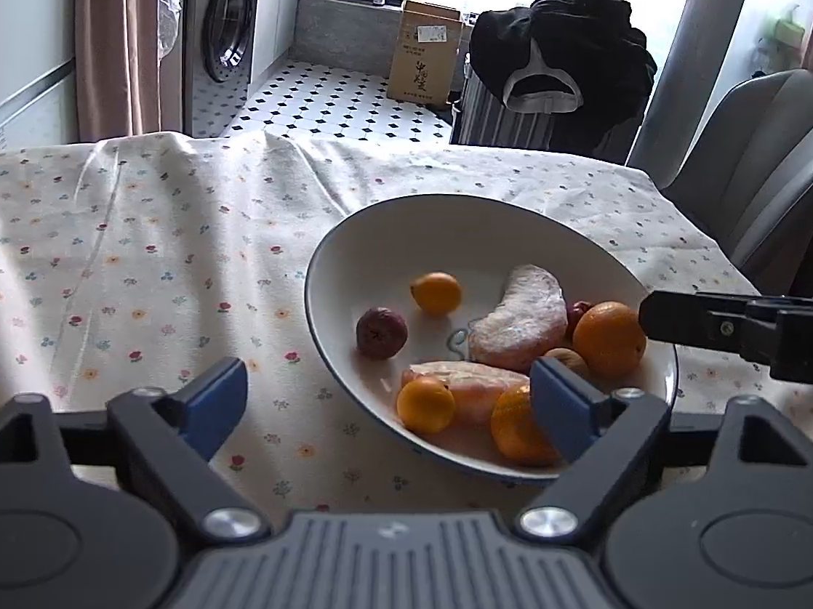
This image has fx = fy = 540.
Would shifting the dark red fruit seen at [383, 333] a little to the right in the picture bring it closer to the small orange fruit seen at [609, 340] there?
yes
Counting sideways only, which of the dark red fruit seen at [383, 333] or the small orange fruit seen at [609, 340] sits farther from the left side of the frame?
the small orange fruit
